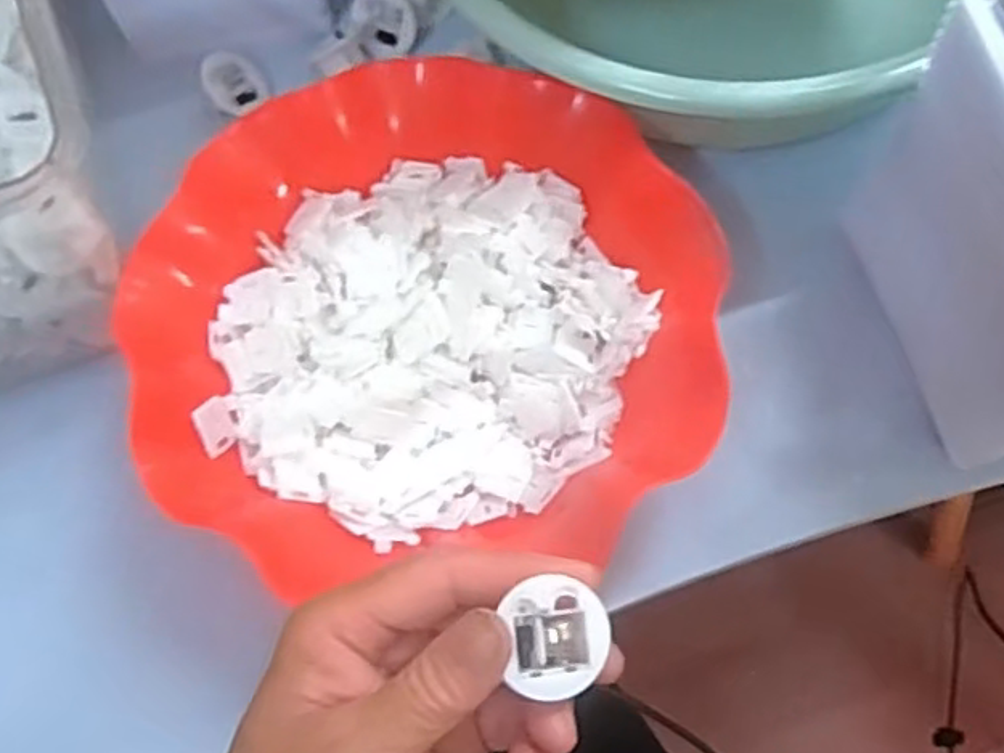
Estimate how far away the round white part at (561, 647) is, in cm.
26.1
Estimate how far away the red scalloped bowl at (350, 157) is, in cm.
38.6
